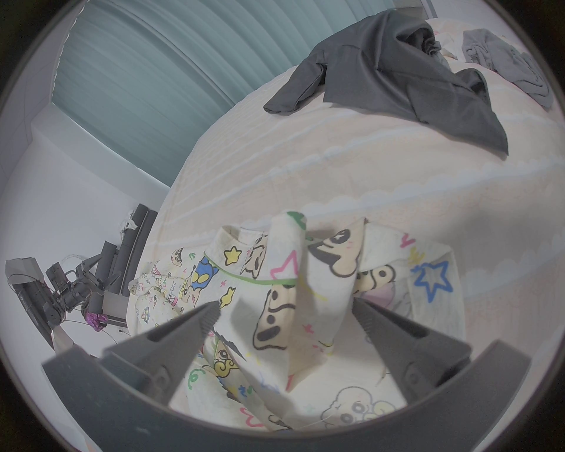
which of the point at 325,360 and the point at 377,175 does the camera see from farther away The point at 377,175
Need depth of the point at 229,170 from the camera. Around 31.4 cm
Okay, the point at 223,187 versus the point at 174,127: which one's closer to the camera? The point at 223,187
Between the point at 177,269 and the point at 240,99, which is nearer the lens? The point at 177,269
Judging from the image, how far is the point at 223,187 from the point at 229,170? Around 5.0 cm
